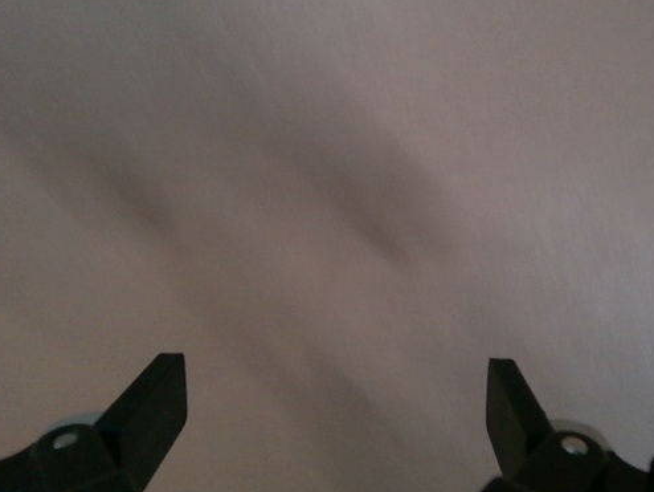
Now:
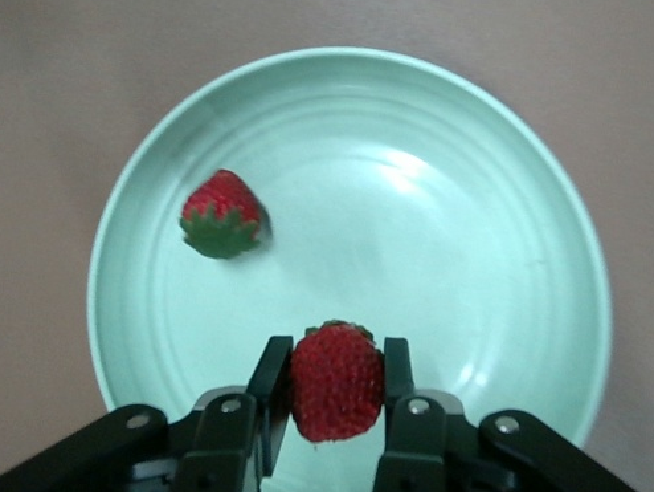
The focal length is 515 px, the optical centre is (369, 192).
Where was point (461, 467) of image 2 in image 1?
on the gripper
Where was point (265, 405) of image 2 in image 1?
on the gripper
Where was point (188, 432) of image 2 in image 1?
on the gripper
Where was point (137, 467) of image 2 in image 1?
on the gripper
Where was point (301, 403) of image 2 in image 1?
moved
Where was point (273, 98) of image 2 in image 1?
out of view
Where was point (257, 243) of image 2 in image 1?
out of view
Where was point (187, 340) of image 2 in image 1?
out of view
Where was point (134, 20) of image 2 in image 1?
out of view
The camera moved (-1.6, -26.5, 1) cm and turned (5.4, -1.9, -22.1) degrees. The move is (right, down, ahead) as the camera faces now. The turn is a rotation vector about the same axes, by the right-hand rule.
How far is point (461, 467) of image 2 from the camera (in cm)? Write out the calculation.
Match in image 1: it moves with the camera, so can't triangulate
Depth by eye ≈ 10.7 cm
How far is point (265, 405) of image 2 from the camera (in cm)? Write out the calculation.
Match in image 1: it moves with the camera, so can't triangulate
Depth by eye ≈ 12.4 cm
